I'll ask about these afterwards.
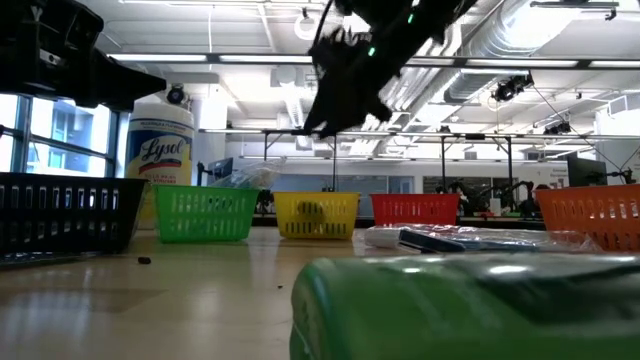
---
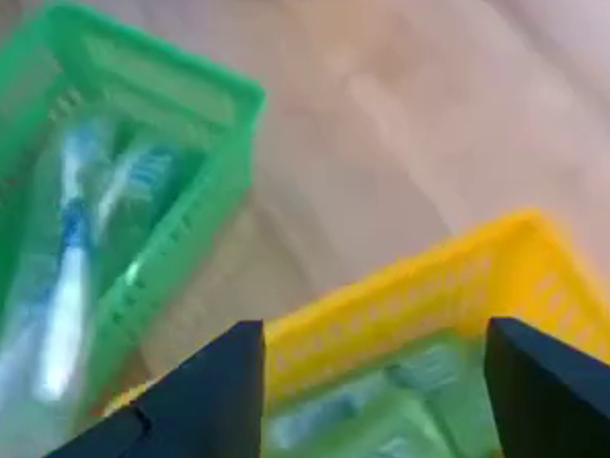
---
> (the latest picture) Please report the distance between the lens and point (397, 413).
approx. 19.1 centimetres
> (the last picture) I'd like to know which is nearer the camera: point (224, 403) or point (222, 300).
point (224, 403)
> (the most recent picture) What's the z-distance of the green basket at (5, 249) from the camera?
approx. 28.1 centimetres
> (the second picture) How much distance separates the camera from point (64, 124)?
approx. 29.2 centimetres
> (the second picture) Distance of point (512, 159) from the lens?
approx. 28.7 centimetres
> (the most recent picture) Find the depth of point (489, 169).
approx. 28.6 centimetres
